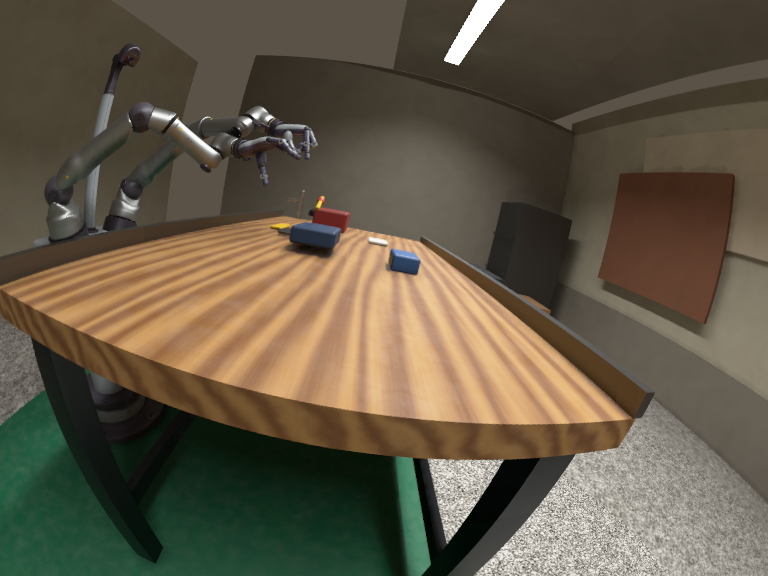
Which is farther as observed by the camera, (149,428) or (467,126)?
(467,126)

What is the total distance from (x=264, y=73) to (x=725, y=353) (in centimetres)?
653.6

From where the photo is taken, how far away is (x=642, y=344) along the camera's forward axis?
2446 mm

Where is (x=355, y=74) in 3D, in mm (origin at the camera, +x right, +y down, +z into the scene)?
(-421, -3156, 3775)

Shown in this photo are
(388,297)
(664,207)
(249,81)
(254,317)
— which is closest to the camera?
(254,317)

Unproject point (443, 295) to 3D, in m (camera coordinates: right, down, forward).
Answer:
(0.138, 0.017, 0.706)

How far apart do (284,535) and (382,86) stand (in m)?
4.896

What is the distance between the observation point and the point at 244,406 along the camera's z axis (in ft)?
0.789

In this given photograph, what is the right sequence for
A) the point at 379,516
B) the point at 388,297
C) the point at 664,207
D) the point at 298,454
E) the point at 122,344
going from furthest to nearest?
the point at 664,207, the point at 298,454, the point at 379,516, the point at 388,297, the point at 122,344

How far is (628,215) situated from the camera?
2.779 m

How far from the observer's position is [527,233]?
145.46 inches

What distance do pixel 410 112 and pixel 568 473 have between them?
4.533 m

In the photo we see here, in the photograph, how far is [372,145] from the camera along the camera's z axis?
13.425 ft

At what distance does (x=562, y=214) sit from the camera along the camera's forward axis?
4420mm

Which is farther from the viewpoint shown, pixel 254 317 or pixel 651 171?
pixel 651 171

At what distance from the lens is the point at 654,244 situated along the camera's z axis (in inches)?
92.72

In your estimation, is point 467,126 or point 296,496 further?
point 467,126

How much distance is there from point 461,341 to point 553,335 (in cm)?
20.5

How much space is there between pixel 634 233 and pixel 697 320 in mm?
1331

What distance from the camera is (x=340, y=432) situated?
0.823 ft

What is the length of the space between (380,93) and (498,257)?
294.6 cm

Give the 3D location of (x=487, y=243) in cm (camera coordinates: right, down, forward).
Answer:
(160.4, -69.0, 455.0)

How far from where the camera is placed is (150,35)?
228.8 cm
